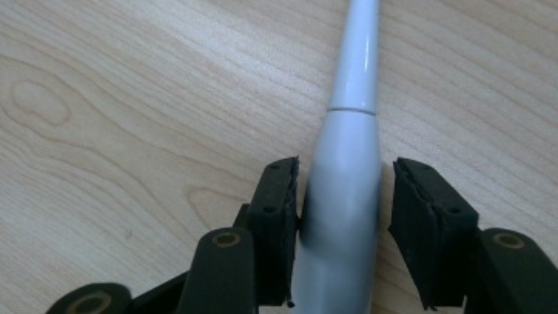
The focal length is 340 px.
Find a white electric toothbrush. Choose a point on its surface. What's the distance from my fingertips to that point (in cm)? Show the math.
Where the fingertips would meet: pixel (343, 188), depth ~ 11.2 cm
White electric toothbrush: pixel (346, 187), depth ~ 8.7 cm
Ahead = object depth - fingertip depth = 8.7 - 11.2 = -2.5 cm
Right of the fingertips ~ -0.1 cm
Down from the fingertips ~ -0.2 cm
Distance = sqrt(ahead**2 + right**2 + down**2) = sqrt((-2.5)**2 + (-0.1)**2 + (-0.2)**2) = 2.5 cm
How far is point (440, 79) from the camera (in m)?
0.118
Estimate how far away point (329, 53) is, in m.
0.120
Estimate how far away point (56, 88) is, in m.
0.124
